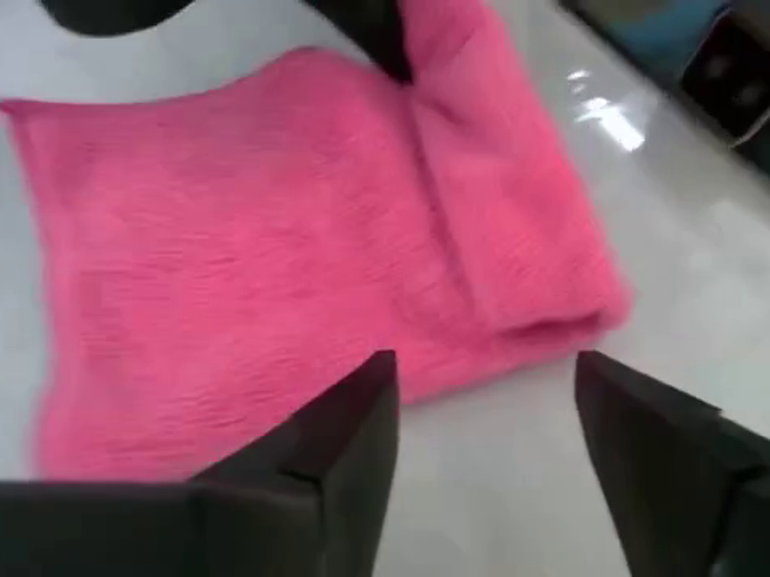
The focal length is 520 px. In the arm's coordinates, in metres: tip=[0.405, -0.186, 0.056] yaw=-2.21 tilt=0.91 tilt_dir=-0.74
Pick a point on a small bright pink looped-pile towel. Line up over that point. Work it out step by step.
Small bright pink looped-pile towel: pixel (316, 215)
Spot straight below the gripper: (457, 448)
Gap right in the picture ~ -0.049 m
Gap up in the picture ~ 0.078 m
Picture right, in the arm's axes = (cos(yaw), sin(yaw)) = (cos(-2.21), sin(-2.21)) = (-0.597, -0.803)
Picture up, in the arm's axes = (-sin(yaw), cos(yaw)) = (0.803, -0.597)
Move = gap right * picture right + gap up * picture up = -0.049 * (-0.597, -0.803) + 0.078 * (0.803, -0.597) = (0.092, -0.007) m
Target = tip + move = (0.405, -0.186) + (0.092, -0.007) = (0.497, -0.193) m
Distance to move = sqrt(0.092**2 + (-0.007)**2) = 0.092 m
Lined up before the move (within 0.02 m)? 0.092 >= 0.02, so no
